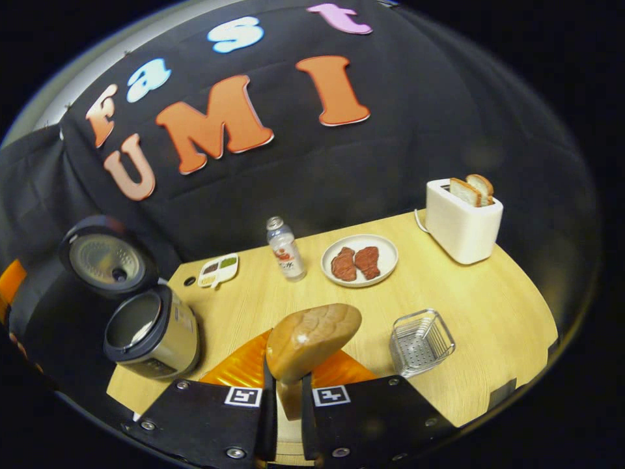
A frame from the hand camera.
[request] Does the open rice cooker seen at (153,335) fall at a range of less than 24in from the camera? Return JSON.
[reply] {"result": true}
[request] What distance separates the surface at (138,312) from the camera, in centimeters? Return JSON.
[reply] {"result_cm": 33.8}
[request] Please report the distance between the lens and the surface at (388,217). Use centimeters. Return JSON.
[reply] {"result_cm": 71.9}
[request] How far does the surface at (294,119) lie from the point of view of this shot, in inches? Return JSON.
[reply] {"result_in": 21.2}
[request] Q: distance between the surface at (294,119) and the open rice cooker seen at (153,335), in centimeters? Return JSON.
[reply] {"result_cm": 70.7}
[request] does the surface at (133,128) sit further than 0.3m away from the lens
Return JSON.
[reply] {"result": true}
